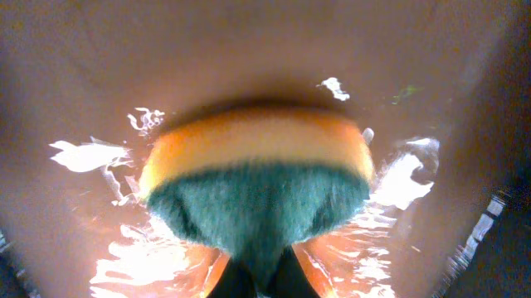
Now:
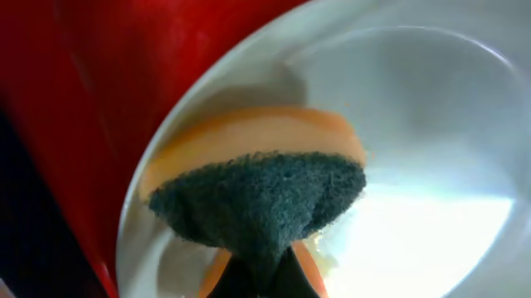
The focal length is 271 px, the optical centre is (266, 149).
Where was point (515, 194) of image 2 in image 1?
out of view
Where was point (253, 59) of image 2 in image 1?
out of view
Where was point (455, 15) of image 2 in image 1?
out of view
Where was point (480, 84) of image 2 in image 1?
out of view
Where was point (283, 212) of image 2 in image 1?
moved
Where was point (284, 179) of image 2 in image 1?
moved
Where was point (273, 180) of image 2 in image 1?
moved
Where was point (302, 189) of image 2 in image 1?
moved
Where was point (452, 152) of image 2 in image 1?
out of view
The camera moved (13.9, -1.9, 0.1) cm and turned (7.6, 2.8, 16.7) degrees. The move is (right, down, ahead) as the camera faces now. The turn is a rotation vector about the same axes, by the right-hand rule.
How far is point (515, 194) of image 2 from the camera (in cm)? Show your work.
In image 1: out of view, so can't triangulate
Estimated depth ≈ 12.7 cm
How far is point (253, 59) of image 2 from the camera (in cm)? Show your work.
In image 1: out of view, so can't triangulate
Estimated depth ≈ 8.4 cm
